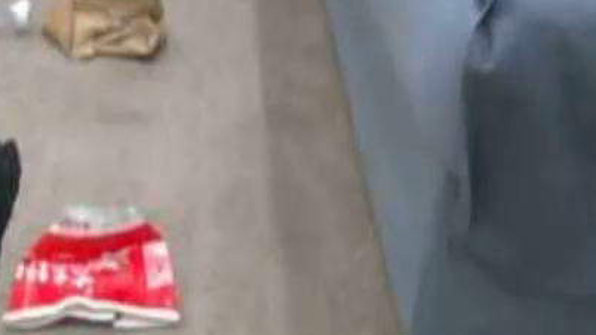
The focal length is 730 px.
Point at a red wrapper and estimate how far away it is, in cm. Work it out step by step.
Location: (95, 274)
Endpoints: (17, 267), (172, 267)
Size in pixels = 172 - 17 = 155 px
True size: about 15.6 cm
Depth = focal length * true size / size in pixels = 730 * 15.6 / 155 = 73.5 cm
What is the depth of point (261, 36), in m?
1.197
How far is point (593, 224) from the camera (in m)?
0.592
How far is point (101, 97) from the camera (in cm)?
101.2
